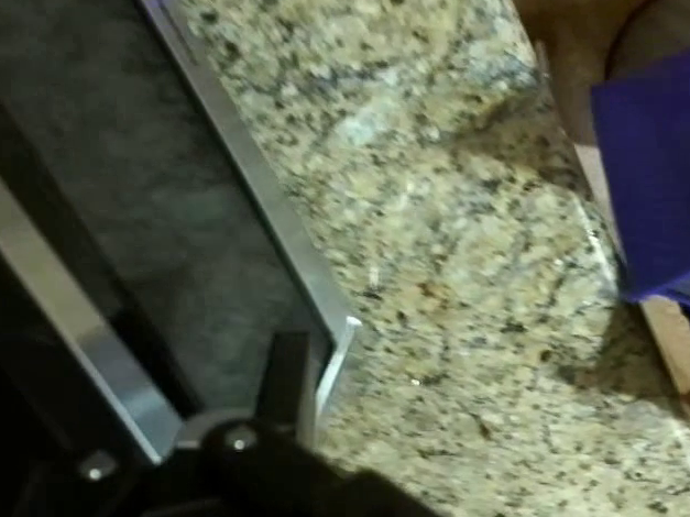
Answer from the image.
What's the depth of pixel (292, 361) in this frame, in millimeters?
143 mm

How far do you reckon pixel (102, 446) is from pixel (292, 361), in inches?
8.0 in

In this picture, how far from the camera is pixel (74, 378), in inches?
12.2 in

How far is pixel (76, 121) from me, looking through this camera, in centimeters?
49.9 cm

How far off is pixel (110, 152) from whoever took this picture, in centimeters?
50.2 cm

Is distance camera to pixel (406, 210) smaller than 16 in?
no

